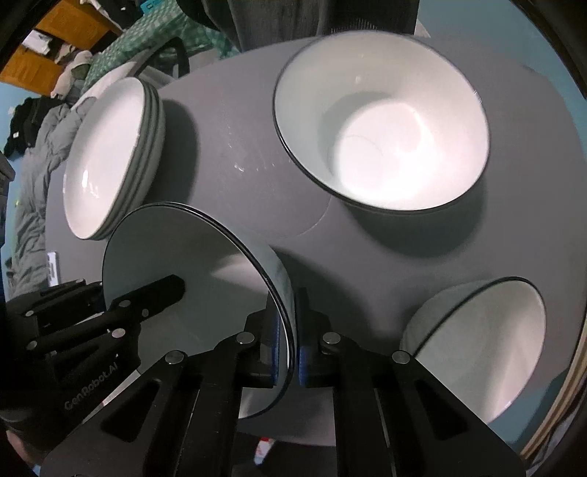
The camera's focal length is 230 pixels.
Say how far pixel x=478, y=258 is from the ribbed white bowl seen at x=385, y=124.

0.134 m.

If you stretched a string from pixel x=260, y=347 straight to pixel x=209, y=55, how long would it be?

1.502 m.

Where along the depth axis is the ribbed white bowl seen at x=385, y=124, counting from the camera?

0.141 m.

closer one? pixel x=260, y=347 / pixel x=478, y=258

Pixel x=260, y=347.

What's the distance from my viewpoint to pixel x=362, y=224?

0.163 m.

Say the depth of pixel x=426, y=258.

0.150 m.

